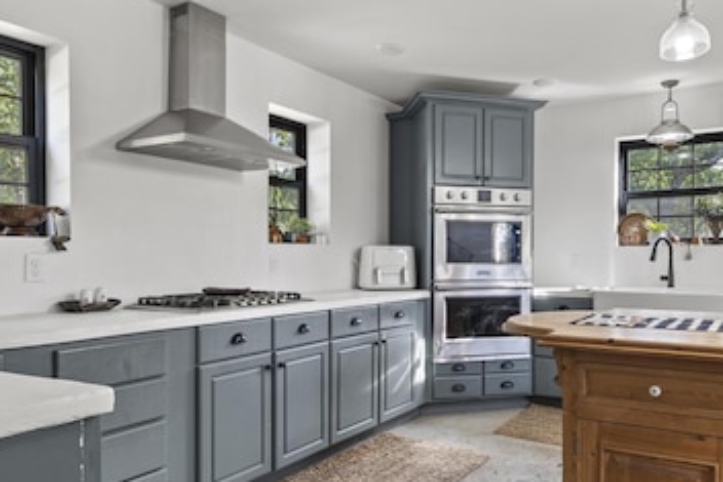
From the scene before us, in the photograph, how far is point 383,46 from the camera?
3.73 meters

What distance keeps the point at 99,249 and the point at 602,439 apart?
7.63ft

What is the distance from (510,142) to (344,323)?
6.61 ft

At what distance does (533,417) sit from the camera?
415 cm

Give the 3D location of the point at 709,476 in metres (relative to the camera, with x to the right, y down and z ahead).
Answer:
(1.03, 0.70, 1.67)

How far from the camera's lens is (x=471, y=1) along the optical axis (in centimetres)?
300

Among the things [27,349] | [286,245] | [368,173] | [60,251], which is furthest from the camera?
[368,173]

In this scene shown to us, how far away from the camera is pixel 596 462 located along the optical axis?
188 centimetres

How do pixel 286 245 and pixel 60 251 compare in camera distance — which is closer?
pixel 60 251

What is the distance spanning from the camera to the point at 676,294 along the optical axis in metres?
3.81

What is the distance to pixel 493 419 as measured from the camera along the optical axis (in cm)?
419

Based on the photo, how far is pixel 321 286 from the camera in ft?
14.1

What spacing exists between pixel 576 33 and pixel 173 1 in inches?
85.5

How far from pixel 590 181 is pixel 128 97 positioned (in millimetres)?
3446

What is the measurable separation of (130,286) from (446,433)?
2.10 metres

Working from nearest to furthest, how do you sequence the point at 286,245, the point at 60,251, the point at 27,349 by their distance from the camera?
the point at 27,349
the point at 60,251
the point at 286,245

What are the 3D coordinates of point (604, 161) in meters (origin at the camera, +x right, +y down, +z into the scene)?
(2.00, -0.66, 4.74)

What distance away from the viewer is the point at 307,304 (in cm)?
325

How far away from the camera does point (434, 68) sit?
4.14 metres

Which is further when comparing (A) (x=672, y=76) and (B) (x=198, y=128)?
(A) (x=672, y=76)

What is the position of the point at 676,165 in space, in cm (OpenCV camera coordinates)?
(248, -60, 447)

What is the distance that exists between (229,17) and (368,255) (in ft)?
5.95

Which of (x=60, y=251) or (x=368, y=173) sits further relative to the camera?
(x=368, y=173)
